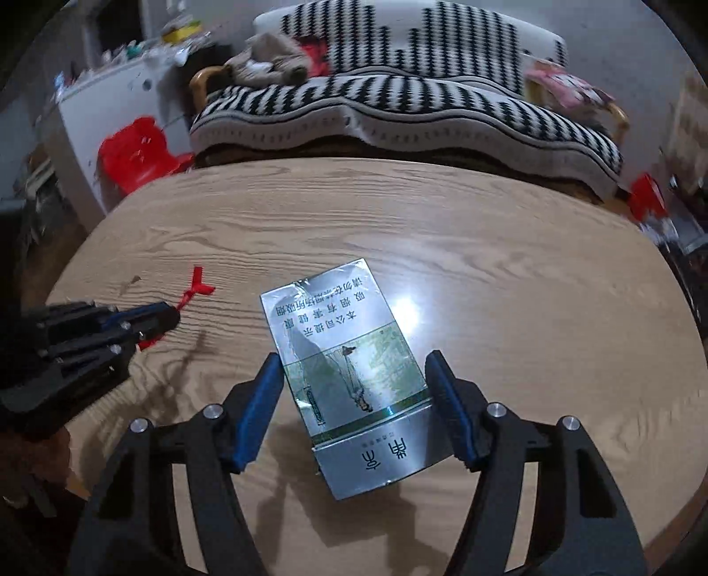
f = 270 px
Q1. What is the depth value of the point at (287, 373)?
1. 19.0 centimeters
2. 10.8 centimeters
3. 33.4 centimeters
A1. 2.

Q2. Assess if the ribbon @ (197, 288) is at a larger distance from the camera than the point at (502, 131).
1. No
2. Yes
A2. 1.

Q3. The point at (503, 282) — depth?
1. 96.0 centimeters
2. 47.3 centimeters
3. 23.3 centimeters
A3. 3.

Q4. If you measured straight from the point at (293, 305) to the ribbon @ (197, 288) with a ruler, what would you get?
1. 11.4 centimeters
2. 5.6 centimeters
3. 16.3 centimeters
4. 8.0 centimeters
A4. 1.

Q5. I need the actual distance from the point at (278, 117) to the point at (143, 385), not the on-screen one.
1. 149.2 centimeters
2. 83.2 centimeters
3. 46.4 centimeters
A5. 2.

Q6. Which is the more faraway one, the point at (304, 176) or the point at (293, 305)?
1. the point at (304, 176)
2. the point at (293, 305)
A6. 1.

Q7. The point at (278, 117): more than 30 centimeters from the lens or not?
1. No
2. Yes
A7. 2.

Q8. distance from camera to the point at (143, 385)?
1. 17.8 centimeters
2. 37.5 centimeters
A8. 1.

